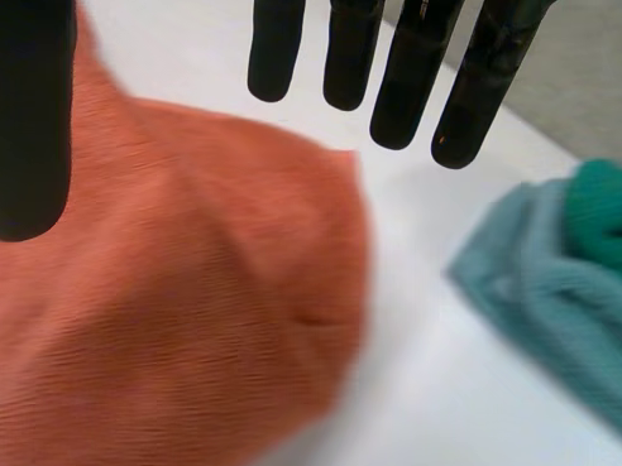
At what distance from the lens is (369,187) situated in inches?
16.96

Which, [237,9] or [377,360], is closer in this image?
[377,360]

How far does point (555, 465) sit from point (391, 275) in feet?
0.494

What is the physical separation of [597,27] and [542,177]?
0.616 ft

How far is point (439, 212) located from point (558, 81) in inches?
13.24

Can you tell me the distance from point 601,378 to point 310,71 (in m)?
0.384

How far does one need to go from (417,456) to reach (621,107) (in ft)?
1.813

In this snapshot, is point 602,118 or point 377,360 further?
point 602,118

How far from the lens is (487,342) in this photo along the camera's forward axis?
0.355m

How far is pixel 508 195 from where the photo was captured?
17.50 inches

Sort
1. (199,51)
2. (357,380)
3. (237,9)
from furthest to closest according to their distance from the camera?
1. (237,9)
2. (199,51)
3. (357,380)

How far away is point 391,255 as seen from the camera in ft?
1.244

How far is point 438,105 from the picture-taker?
63.4cm

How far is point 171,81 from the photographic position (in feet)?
1.317

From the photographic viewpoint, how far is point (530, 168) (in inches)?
25.56

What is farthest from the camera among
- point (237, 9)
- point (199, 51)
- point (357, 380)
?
point (237, 9)

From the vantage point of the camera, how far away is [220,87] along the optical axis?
1.411ft

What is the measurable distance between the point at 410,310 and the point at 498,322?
0.065 metres

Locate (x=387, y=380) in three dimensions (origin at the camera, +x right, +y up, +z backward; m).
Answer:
(0.044, -0.087, -0.298)

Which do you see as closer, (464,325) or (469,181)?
(464,325)

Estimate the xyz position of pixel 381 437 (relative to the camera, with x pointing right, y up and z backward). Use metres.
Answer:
(0.037, -0.109, -0.271)

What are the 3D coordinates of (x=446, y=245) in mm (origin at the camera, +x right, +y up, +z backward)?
(111, -10, -420)

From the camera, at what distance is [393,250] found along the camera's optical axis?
0.384 meters
